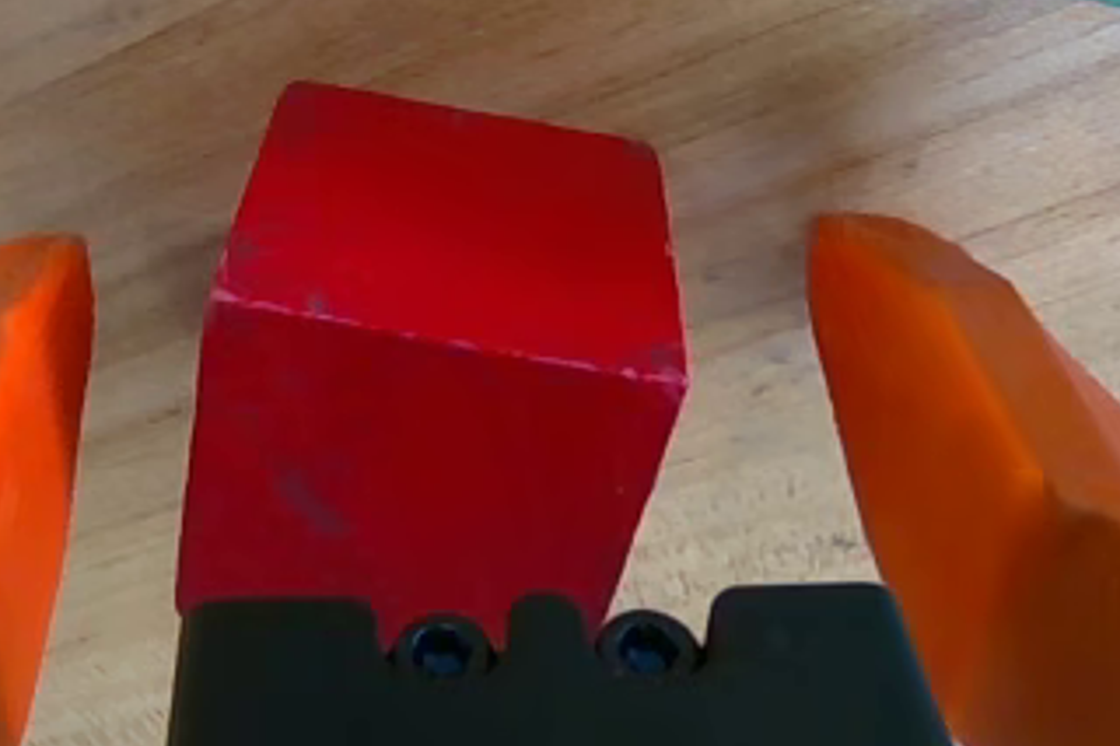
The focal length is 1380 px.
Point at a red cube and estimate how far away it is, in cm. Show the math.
Pixel: (446, 373)
Opposite edges: (206, 339), (676, 411)
Apparent size = sqrt((676 - 206)**2 + (411 - 339)**2) = 475 px
Real size ~ 3.8 cm
Depth = focal length * real size / apparent size = 1380 * 3.8 / 475 = 11.0 cm
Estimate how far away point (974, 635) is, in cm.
10.8
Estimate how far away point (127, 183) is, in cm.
15.6
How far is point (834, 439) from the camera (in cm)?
16.2
